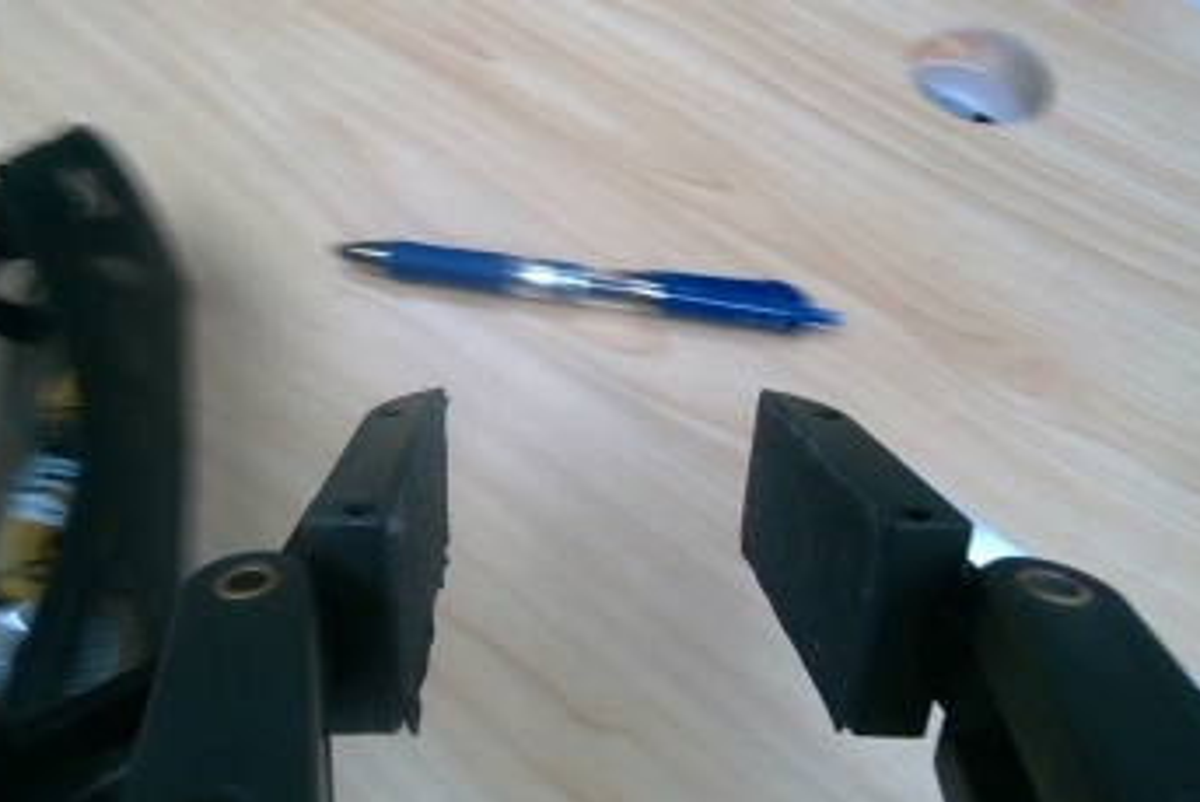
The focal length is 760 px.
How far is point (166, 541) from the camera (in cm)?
16.8
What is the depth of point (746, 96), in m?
0.265
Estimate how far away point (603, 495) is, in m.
0.202
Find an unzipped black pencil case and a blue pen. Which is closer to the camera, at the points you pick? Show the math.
Unzipped black pencil case: pixel (82, 436), depth ≈ 15.4 cm
Blue pen: pixel (589, 285), depth ≈ 22.0 cm
Comparison: 15.4 < 22.0
Answer: unzipped black pencil case
